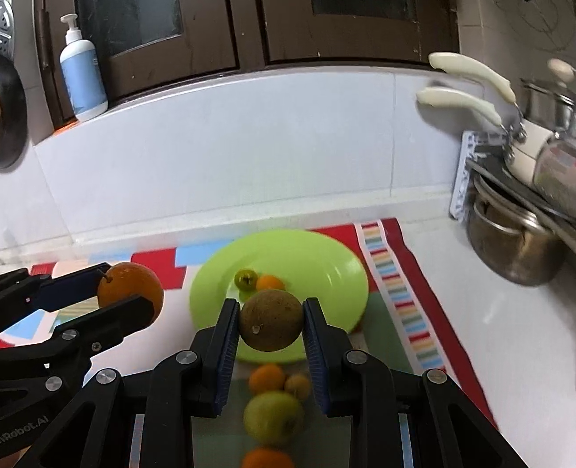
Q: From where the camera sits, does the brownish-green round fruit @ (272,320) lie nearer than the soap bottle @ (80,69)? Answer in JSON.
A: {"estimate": true}
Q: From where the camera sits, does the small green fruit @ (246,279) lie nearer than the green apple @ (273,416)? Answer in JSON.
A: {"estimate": false}
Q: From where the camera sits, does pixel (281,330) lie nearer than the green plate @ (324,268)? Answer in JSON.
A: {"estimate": true}
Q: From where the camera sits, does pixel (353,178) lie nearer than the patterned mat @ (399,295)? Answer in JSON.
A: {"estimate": false}
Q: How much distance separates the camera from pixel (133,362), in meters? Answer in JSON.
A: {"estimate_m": 0.259}
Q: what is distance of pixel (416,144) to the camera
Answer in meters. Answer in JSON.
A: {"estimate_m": 0.384}
